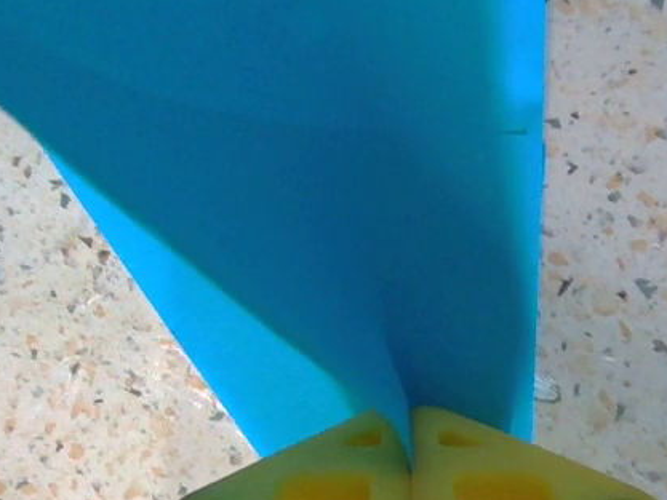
1. Quick one: depth of the spot at (141, 39)? Say it as you would aloud.
eleven centimetres
2. Give me the range from the camera to the spot at (66, 373). Say it as you would aloud.
twelve centimetres
3. Is it the case that the spot at (15, 16) lies farther from the camera than the spot at (407, 318)? (Y/N)
Y
4. What's the camera depth reading for the spot at (434, 154)? Say it as you would aloud.
nine centimetres
5. the depth at the spot at (186, 168)? Say it as you would aloud.
eleven centimetres
6. Distance of the spot at (216, 27) from camera < 22 centimetres? (Y/N)
Y
